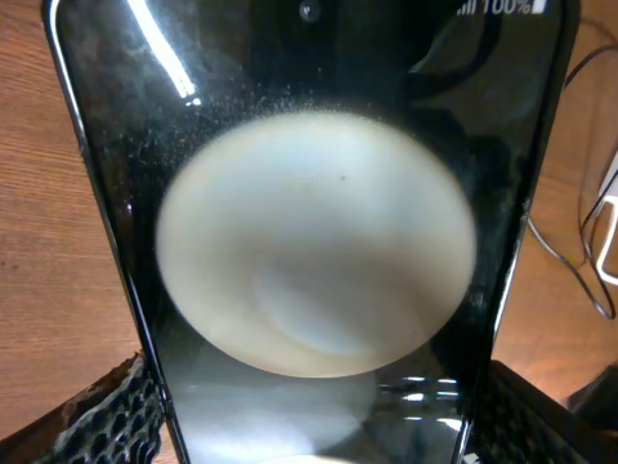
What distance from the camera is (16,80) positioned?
7.69 inches

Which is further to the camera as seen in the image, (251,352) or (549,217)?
(549,217)

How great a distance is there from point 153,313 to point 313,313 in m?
0.032

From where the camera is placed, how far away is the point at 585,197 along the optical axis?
0.463m

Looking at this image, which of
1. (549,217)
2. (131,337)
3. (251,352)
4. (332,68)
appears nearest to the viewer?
(332,68)

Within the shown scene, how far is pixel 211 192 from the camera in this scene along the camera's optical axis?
0.073 metres

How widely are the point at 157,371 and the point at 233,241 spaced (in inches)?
1.30

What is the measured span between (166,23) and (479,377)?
90 millimetres

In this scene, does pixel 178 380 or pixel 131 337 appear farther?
pixel 131 337

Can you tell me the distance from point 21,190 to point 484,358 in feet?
0.730

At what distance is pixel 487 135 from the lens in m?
0.067

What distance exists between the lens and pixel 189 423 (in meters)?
0.099

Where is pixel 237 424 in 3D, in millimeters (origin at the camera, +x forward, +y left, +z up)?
(99, 17, -46)

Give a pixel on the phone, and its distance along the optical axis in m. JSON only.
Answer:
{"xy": [314, 232], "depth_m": 0.076}

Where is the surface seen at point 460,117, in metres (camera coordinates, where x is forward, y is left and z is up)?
(0.066, -0.024, 0.018)

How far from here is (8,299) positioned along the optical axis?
224 mm

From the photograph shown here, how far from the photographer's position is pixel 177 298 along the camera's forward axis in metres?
0.083

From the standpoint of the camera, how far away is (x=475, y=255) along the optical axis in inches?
3.02
